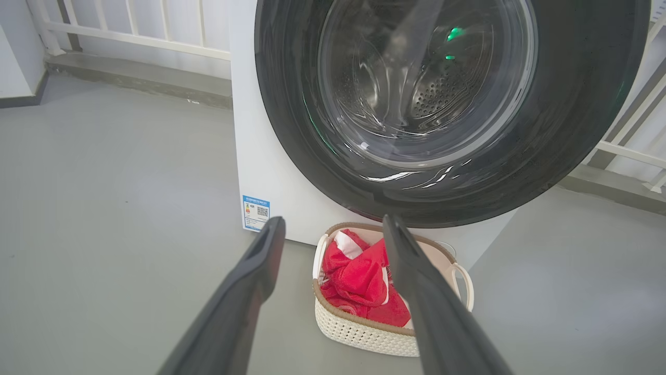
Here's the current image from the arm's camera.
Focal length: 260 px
Q1. Relative to the camera, is point (139, 227) farther off than point (276, 120)? Yes or no?
A1. Yes.

Q2. Point (284, 283) vs point (365, 78): is the first one nearer the camera? Yes or no?
A2. No.

Q3. How far off is point (164, 224) from whoever took this picture in mm? Reply in plain English.
A3. About 678mm from the camera.

